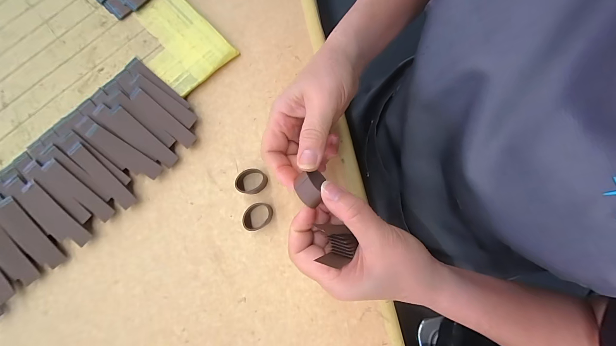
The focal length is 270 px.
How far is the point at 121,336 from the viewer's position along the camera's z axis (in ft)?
0.905

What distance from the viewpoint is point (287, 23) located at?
0.334m

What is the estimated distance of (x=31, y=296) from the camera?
0.919 ft

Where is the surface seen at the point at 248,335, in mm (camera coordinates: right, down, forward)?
(-61, 168, 277)

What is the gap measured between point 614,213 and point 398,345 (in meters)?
0.207

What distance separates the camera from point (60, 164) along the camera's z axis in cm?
29.2

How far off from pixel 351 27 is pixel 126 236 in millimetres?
317

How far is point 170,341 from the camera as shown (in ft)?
0.902

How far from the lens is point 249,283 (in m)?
0.286

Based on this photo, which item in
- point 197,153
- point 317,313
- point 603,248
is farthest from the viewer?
point 197,153

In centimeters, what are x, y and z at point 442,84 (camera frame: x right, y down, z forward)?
(11.7, -7.7, 23.3)

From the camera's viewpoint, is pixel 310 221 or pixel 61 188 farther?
pixel 61 188

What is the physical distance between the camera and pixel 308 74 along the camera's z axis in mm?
235

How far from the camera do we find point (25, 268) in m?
0.278

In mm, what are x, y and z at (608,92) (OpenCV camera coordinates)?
(168, -45, 150)

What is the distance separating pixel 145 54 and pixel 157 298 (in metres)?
0.279

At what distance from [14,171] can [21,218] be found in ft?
0.178

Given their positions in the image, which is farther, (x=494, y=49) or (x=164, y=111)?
(x=164, y=111)

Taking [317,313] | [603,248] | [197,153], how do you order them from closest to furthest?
[603,248] → [317,313] → [197,153]

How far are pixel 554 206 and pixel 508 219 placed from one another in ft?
0.122

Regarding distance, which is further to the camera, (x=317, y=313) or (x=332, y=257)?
(x=317, y=313)

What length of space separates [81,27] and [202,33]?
15.0 centimetres

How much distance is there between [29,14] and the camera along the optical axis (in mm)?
327
